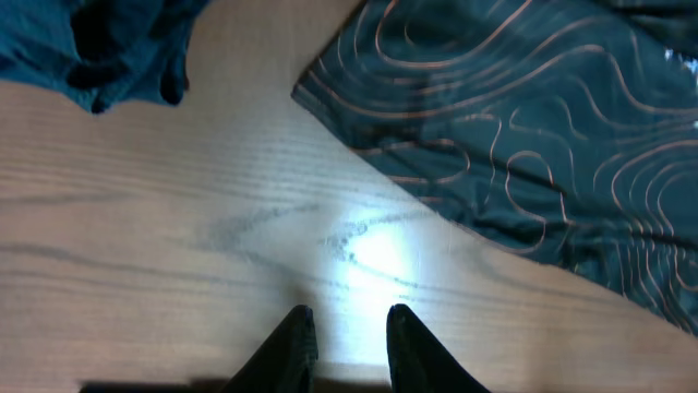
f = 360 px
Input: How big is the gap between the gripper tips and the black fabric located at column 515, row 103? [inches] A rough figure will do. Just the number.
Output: 8
